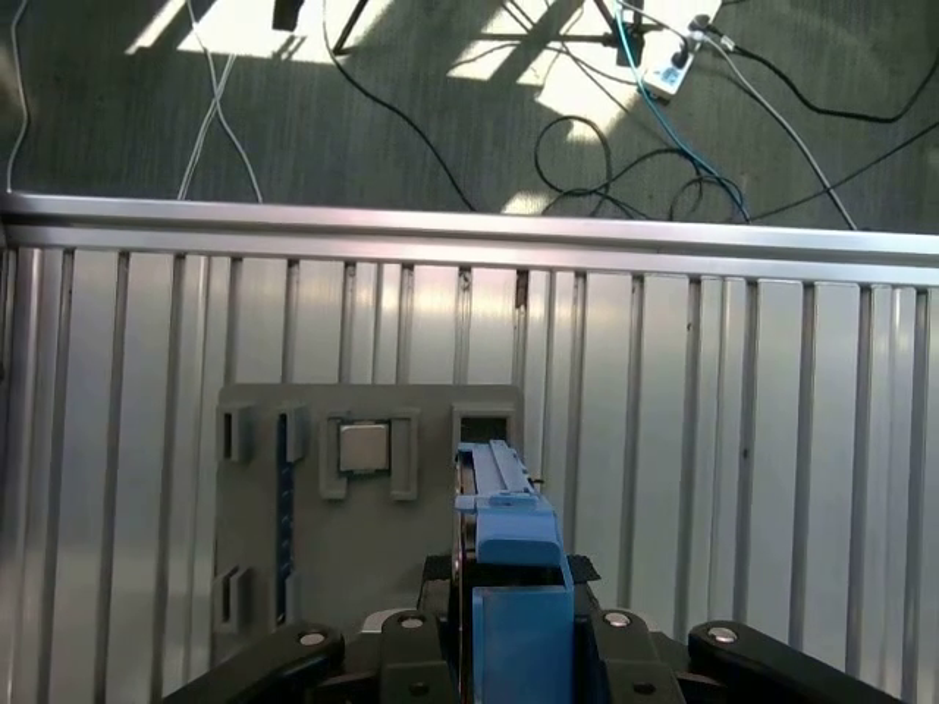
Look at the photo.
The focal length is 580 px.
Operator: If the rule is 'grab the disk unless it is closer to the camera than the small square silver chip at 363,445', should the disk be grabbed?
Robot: no
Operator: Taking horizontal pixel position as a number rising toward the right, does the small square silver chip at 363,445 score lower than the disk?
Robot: yes
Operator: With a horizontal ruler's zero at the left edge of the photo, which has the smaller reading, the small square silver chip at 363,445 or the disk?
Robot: the small square silver chip
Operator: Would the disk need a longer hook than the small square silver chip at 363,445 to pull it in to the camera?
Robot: no
